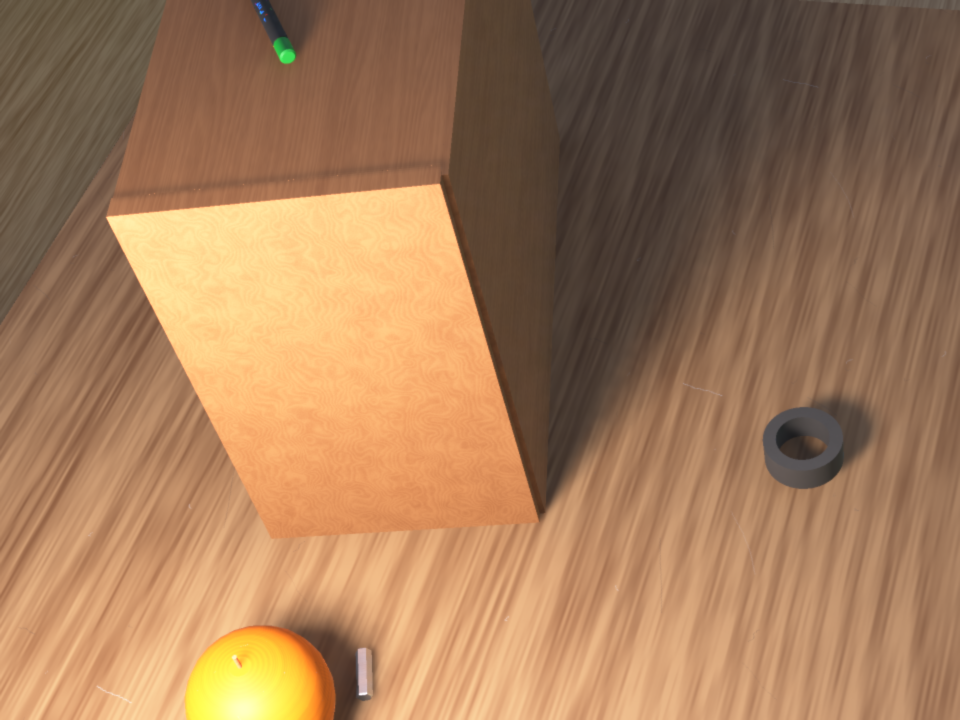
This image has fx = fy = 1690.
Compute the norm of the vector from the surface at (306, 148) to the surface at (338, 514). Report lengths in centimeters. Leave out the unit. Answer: 27.7
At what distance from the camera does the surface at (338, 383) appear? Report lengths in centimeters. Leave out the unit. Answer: 94.3
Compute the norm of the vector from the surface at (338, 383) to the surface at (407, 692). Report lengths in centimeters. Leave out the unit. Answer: 18.7
